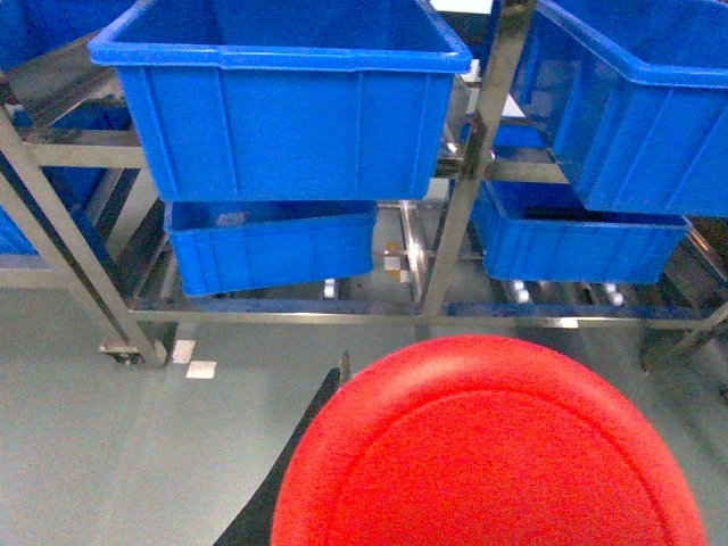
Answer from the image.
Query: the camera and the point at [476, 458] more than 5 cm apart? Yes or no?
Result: Yes
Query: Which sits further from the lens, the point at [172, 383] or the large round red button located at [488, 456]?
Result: point at [172, 383]
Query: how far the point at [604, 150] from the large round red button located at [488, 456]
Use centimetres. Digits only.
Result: 54.7
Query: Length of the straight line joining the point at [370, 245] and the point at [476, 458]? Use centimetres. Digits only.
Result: 95.2
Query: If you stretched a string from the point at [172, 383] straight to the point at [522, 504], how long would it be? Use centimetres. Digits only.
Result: 122.8
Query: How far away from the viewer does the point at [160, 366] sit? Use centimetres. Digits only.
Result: 118.1
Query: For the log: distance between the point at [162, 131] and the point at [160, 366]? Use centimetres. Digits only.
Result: 87.8
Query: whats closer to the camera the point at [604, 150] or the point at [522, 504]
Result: point at [522, 504]
